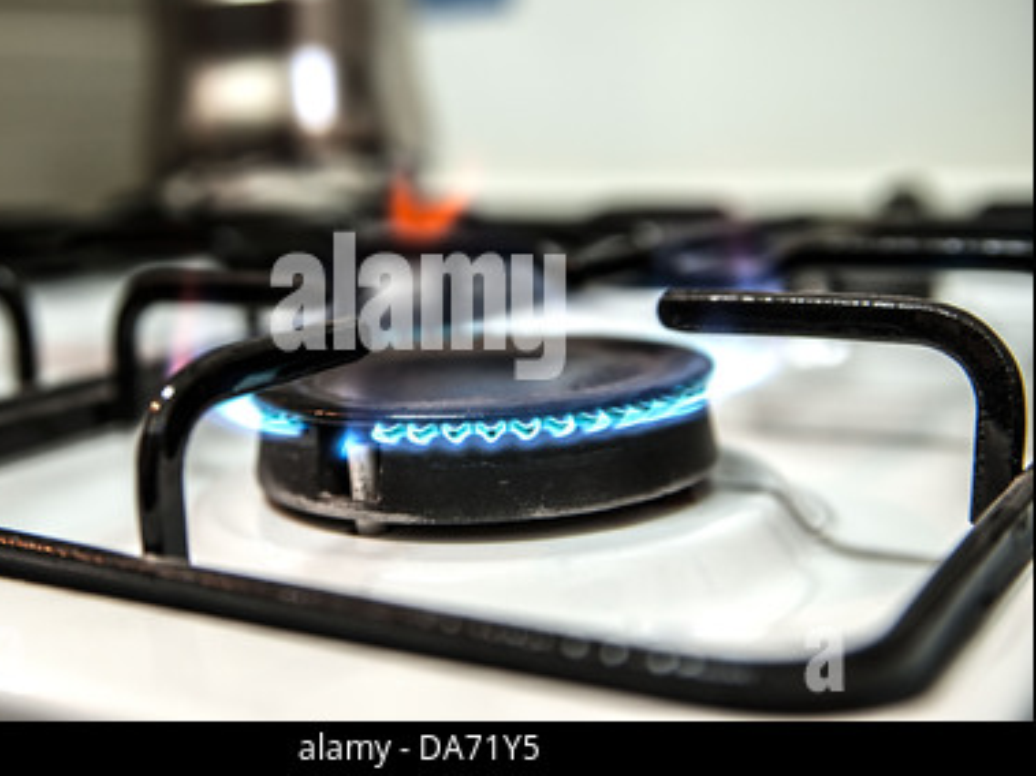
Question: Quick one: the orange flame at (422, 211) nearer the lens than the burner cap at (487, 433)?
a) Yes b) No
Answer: b

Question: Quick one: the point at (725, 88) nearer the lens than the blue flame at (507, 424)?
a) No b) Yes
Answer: a

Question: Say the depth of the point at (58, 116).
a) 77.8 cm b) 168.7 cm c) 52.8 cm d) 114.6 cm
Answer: a

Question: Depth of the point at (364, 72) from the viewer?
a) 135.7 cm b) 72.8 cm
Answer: b

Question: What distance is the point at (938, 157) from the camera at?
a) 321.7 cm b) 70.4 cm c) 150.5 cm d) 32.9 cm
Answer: b

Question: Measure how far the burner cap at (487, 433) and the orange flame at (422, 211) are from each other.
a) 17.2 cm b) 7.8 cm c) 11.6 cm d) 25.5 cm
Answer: d

